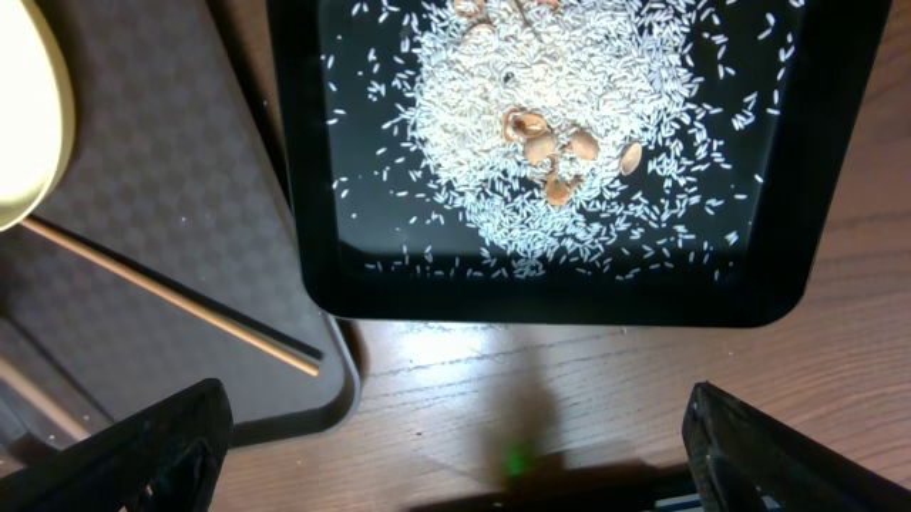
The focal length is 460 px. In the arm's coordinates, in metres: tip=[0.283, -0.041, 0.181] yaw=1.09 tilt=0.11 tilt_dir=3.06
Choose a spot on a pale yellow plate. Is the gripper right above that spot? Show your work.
Pale yellow plate: at (36, 90)
Going straight down, the gripper lands at: (466, 209)
Offset right in the picture: about -0.251 m
Offset up in the picture: about 0.068 m
Picture right, in the arm's axes = (cos(yaw), sin(yaw)) = (cos(1.09), sin(1.09)) = (0.462, 0.887)
Picture up, in the arm's axes = (-sin(yaw), cos(yaw)) = (-0.887, 0.462)
Move = offset right * picture right + offset up * picture up = -0.251 * (0.462, 0.887) + 0.068 * (-0.887, 0.462) = (-0.176, -0.191) m
New position = tip + move = (0.283, -0.041) + (-0.176, -0.191) = (0.107, -0.232) m
Distance to move = sqrt((-0.176)^2 + (-0.191)^2) = 0.260 m
Lined up (within 0.02 m)? 0.260 >= 0.02, so no
